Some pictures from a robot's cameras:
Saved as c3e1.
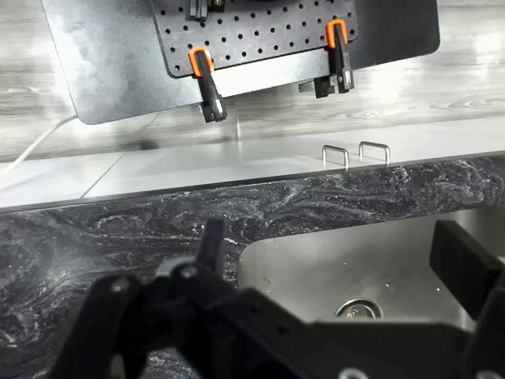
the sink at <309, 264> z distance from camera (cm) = 75.9
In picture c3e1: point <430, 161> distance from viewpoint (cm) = 61.6
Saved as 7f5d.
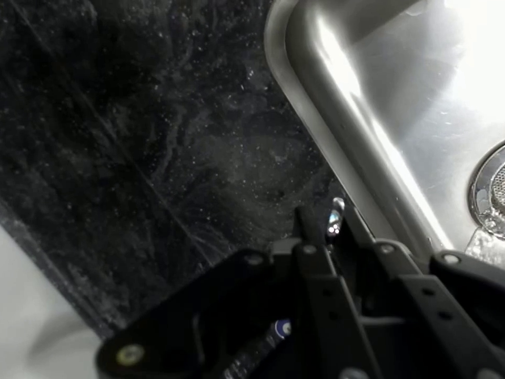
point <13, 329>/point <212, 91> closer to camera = point <13, 329>
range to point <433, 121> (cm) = 35.4
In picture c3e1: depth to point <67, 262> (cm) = 51.5
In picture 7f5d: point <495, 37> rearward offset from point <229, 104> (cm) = 7.7
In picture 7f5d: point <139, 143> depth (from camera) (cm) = 27.2
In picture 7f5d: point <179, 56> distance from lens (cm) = 24.2
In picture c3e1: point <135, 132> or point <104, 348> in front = point <104, 348>
